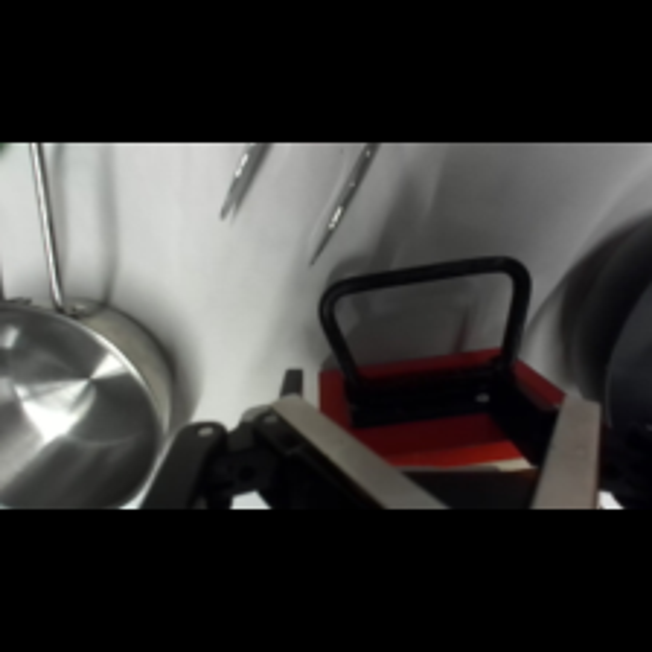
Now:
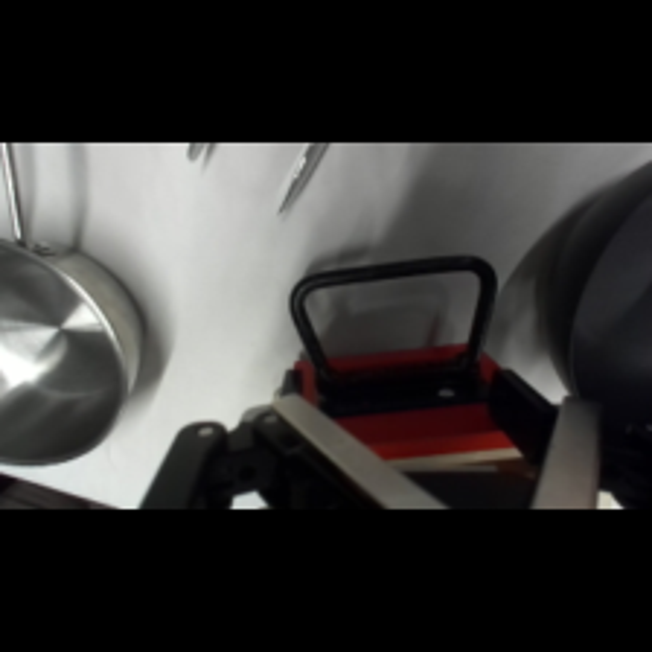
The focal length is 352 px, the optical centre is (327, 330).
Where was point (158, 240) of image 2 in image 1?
[186, 291]
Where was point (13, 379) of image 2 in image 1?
[47, 435]
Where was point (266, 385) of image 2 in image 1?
hidden
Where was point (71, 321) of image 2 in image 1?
[99, 371]
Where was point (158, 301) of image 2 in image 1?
[187, 349]
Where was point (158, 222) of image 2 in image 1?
[186, 274]
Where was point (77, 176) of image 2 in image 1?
[106, 235]
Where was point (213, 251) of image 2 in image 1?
[241, 299]
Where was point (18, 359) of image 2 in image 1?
[52, 413]
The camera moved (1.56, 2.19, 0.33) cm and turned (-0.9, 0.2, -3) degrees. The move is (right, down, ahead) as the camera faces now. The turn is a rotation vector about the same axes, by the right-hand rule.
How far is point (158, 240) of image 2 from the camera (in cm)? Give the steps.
Match in image 1: (186, 291)
Lens distortion: small
Corrected for the turn = (186, 291) rotated by (0.9, -0.2, 3) degrees = (187, 278)
Disparity in y = 278 − 240 = 38 px
Pixels from centre = 278 − 330 = -52 px
Depth = (focal length × move down − pixels from centre × move ahead) / disparity = (352 × 2.19 − (-52) × 0.33) / 38 = (770.88 − (-17.16)) / 38 = 788.04 / 38 = 20.7 cm
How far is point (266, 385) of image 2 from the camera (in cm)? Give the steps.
Match in image 1: hidden, so can't triangulate
Depth ≈ 24.0 cm
